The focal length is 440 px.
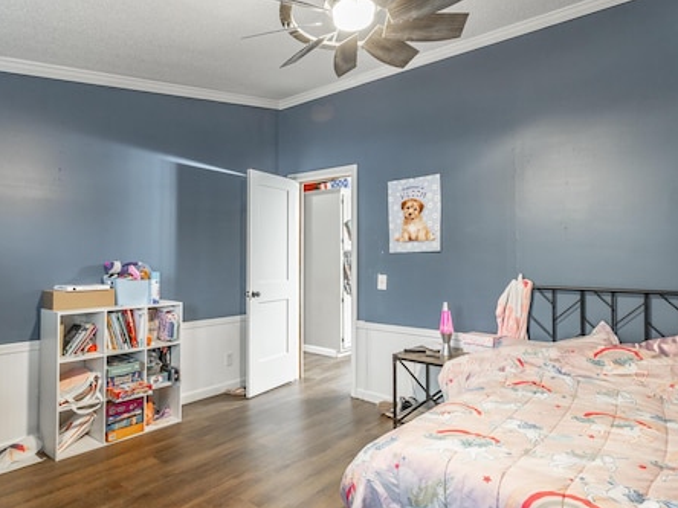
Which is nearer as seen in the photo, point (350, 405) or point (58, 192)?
point (58, 192)

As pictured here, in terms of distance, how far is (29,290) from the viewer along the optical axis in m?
2.76

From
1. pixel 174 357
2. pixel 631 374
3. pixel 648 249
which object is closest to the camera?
pixel 631 374

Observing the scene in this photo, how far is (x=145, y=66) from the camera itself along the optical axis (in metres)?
3.12

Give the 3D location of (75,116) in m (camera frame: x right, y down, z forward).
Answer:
(-1.97, -1.03, 3.01)

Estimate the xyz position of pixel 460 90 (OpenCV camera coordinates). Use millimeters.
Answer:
(853, -1190, 3317)

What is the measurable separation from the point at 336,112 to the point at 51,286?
2739 millimetres

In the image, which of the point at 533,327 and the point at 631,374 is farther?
the point at 533,327

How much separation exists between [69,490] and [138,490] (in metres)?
0.38

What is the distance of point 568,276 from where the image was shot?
9.57ft

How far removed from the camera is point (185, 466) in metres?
2.57

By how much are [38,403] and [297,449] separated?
1.80m

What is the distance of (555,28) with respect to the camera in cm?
295

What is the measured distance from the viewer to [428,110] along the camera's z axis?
3459 mm

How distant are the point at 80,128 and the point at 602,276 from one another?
11.9 ft

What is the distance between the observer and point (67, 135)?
2.96m

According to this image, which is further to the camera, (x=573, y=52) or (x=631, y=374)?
(x=573, y=52)

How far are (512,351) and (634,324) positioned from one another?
2.52ft

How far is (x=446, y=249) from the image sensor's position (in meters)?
3.36

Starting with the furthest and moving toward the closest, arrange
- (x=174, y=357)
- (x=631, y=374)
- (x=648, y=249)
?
(x=174, y=357) > (x=648, y=249) > (x=631, y=374)

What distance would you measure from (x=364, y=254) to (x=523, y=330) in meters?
1.33

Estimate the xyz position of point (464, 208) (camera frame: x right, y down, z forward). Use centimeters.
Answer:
(87, -33, 329)

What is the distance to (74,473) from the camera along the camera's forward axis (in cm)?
241
